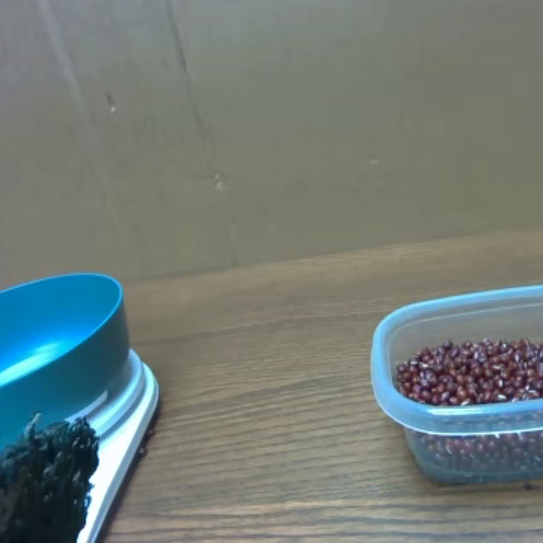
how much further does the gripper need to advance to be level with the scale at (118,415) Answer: Approximately 20.3 cm
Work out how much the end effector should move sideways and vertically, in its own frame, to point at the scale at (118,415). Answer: 15.9 cm to the left, then 17.1 cm down
